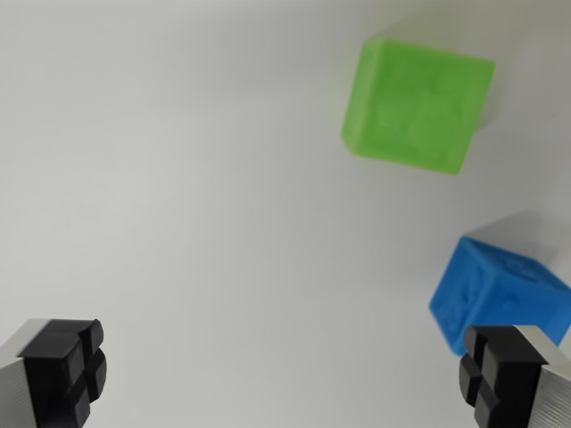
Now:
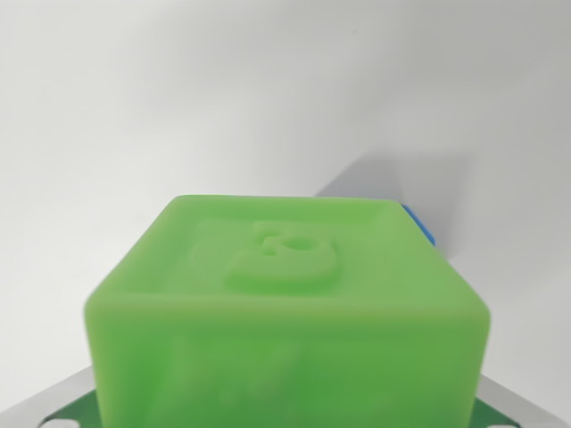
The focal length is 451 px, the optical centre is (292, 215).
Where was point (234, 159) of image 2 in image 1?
[421, 184]
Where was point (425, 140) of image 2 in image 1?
out of view
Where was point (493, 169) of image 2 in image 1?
out of view
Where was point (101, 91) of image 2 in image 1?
[341, 99]
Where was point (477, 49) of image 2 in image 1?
out of view
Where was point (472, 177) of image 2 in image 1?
out of view
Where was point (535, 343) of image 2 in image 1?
out of view
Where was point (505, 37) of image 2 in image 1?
out of view
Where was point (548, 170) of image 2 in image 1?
out of view
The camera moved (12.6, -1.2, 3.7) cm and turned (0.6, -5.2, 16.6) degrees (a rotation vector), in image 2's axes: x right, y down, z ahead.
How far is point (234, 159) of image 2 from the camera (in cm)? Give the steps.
Match in image 1: (421, 184)
Lens distortion: small
Corrected for the turn = (421, 184) rotated by (-0.6, 5.2, -16.6) degrees = (452, 145)
Parallax in x = 452 − 234 = 218 px
Pixels from centre = 452 − 292 = 160 px
Depth = (focal length × move right − pixels from centre × move ahead) / parallax = (451 × 12.6 − 160 × 3.7) / 218 = (5682.6 − 592) / 218 = 5090.6 / 218 = 23.4 cm
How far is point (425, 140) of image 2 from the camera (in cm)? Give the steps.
Match in image 1: out of view, so can't triangulate
Depth by eye ≈ 23.2 cm
